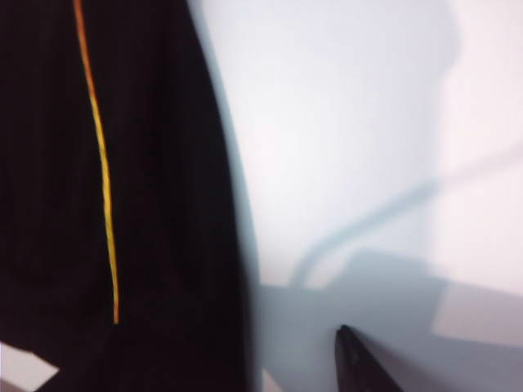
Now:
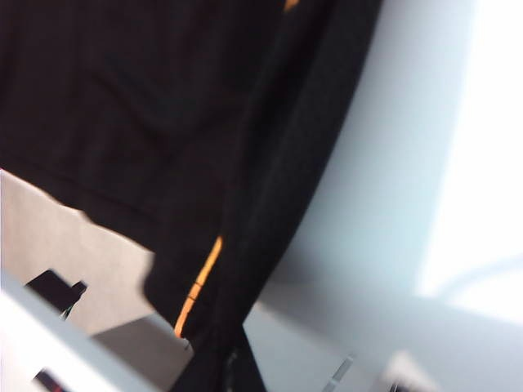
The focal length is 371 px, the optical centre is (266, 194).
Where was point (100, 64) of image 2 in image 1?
out of view
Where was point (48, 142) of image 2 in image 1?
out of view
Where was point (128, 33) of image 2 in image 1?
out of view
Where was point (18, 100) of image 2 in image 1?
out of view
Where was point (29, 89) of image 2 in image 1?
out of view
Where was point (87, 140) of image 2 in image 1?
out of view
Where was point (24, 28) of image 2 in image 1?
out of view
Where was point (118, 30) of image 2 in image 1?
out of view
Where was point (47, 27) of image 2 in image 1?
out of view
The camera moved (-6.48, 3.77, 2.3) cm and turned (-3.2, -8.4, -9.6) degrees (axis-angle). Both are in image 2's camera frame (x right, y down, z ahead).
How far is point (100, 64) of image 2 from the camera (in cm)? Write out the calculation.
Same point in image 1: out of view, so can't triangulate
Depth by eye ≈ 21.7 cm
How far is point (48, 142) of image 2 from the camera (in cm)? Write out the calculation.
Same point in image 1: out of view, so can't triangulate
Depth by eye ≈ 26.5 cm
